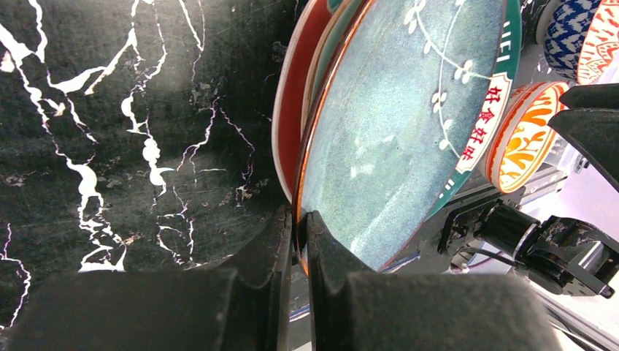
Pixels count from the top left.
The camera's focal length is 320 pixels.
Q: How far is the red plate at pixel (287, 124) from the end effector fingertips?
(1) 0.5 inches (2) 1.9 inches (3) 1.0 inches (4) 3.7 inches
A: 2
